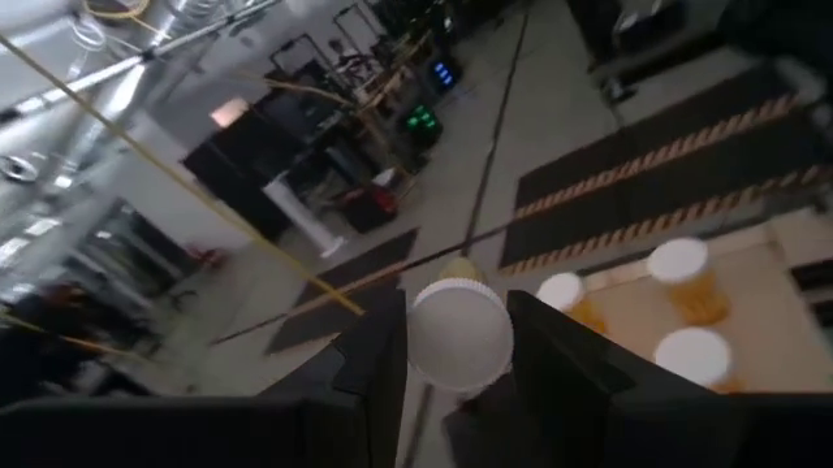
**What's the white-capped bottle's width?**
1.0 inches

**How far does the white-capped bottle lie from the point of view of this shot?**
4.0 inches

